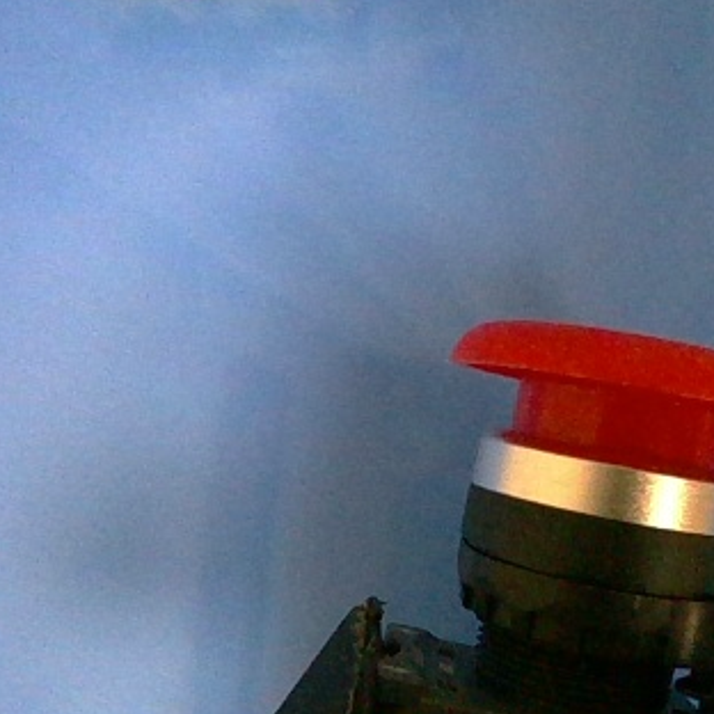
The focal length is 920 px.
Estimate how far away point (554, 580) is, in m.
0.083
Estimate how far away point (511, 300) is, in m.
0.134
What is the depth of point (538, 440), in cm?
8.8
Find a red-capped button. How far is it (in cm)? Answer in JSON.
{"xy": [635, 399], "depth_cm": 8.4}
